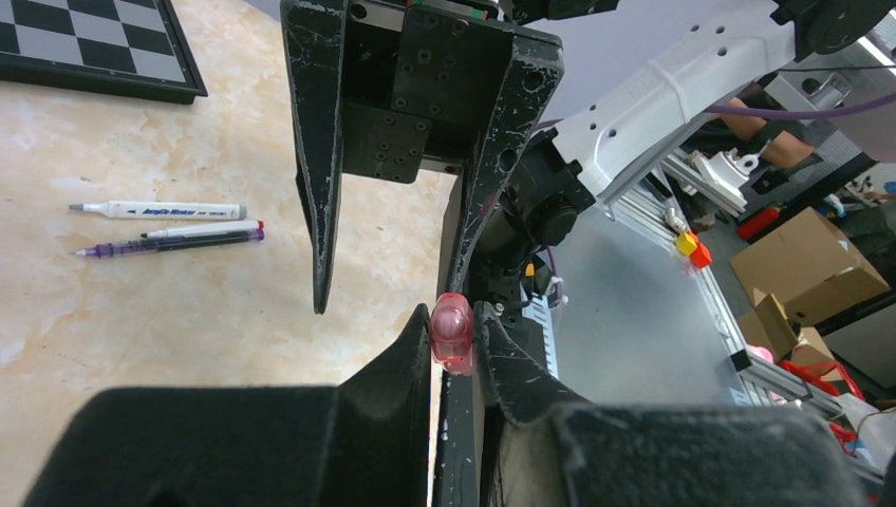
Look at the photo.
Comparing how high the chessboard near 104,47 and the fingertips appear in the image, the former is higher.
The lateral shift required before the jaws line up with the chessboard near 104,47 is 29cm to the left.
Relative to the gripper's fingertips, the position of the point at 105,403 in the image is lower.
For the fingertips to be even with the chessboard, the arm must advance 29cm.
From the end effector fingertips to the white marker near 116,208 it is 29cm.
